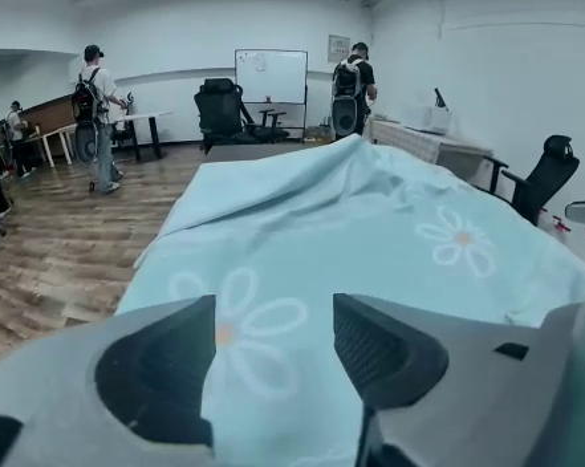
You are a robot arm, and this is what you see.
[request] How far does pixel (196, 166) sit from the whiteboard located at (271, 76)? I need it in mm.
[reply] ~1899 mm
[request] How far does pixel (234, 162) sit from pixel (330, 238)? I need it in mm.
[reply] ~361 mm
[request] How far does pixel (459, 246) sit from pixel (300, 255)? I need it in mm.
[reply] ~256 mm
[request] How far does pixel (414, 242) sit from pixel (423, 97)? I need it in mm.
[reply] ~3173 mm
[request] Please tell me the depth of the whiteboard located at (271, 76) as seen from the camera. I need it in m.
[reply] ~2.593 m
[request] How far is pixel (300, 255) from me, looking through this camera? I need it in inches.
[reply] ~10.3 in
